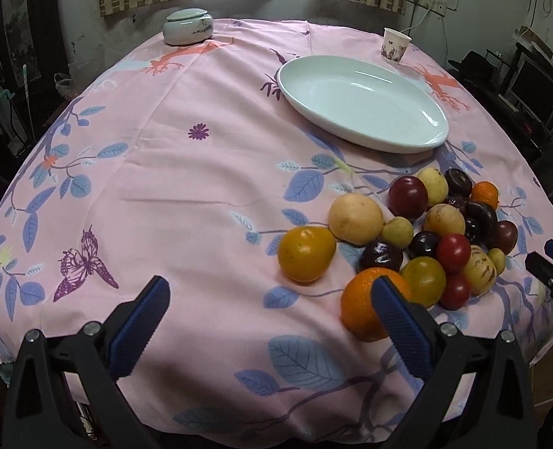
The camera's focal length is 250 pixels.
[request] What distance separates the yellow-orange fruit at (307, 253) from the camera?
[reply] 156 millimeters, roughly.
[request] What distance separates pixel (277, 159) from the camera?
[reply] 244 millimeters, roughly.
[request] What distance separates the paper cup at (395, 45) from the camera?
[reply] 417 millimeters, roughly.
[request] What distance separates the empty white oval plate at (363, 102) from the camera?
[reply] 317 millimeters, roughly.
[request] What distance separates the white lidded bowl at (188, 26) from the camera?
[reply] 424 millimeters, roughly.
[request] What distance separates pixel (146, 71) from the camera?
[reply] 365 millimeters, roughly.
